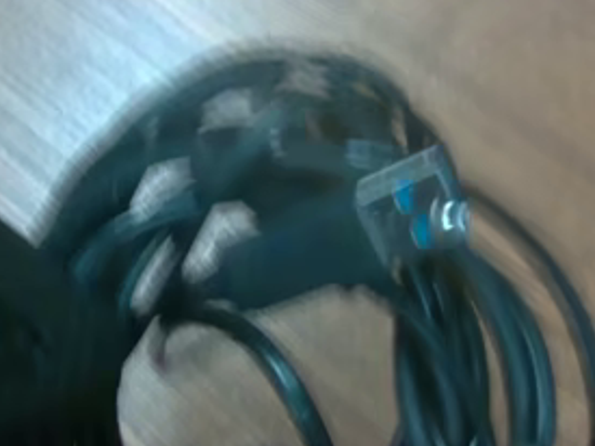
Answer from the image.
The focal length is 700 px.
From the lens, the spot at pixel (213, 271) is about 11.6 cm away.
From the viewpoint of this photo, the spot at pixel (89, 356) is 10.4 cm away.
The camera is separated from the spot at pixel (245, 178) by 11.7 cm.
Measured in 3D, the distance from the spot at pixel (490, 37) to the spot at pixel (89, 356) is 22.4 cm.
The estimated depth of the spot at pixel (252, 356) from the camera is 24.0 cm.
